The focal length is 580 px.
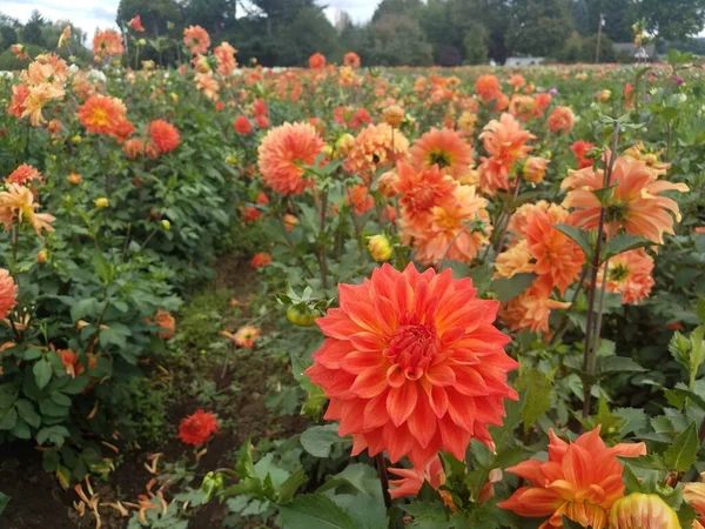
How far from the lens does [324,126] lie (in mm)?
3934

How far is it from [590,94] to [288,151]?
5712 mm

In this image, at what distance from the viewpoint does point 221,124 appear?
4.96 meters

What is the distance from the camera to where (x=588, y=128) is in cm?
321

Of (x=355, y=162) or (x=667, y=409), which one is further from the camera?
(x=355, y=162)

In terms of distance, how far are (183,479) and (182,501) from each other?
0.45 feet

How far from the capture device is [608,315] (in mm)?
2080

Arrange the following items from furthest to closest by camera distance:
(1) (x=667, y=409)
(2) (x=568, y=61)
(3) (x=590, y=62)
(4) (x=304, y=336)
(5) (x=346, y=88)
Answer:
1. (2) (x=568, y=61)
2. (3) (x=590, y=62)
3. (5) (x=346, y=88)
4. (4) (x=304, y=336)
5. (1) (x=667, y=409)

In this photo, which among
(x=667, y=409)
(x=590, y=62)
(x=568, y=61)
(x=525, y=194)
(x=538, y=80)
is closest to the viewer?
(x=667, y=409)

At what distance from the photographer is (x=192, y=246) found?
3631 mm

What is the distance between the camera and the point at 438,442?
26.6 inches

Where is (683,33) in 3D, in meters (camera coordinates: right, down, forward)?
(1.56, -1.09, 2.74)

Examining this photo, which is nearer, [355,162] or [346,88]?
[355,162]

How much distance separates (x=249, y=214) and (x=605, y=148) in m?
3.36

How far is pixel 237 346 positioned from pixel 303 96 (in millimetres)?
4833

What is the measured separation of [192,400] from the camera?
277 cm

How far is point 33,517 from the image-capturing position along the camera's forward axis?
1.91 m

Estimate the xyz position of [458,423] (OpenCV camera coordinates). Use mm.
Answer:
(117, 175, 637)

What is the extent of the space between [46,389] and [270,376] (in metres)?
1.15

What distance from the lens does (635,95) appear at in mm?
2719

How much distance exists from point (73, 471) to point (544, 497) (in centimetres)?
196

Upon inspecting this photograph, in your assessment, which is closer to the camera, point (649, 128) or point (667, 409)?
point (667, 409)

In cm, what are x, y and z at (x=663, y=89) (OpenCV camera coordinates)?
(133, -74, 247)
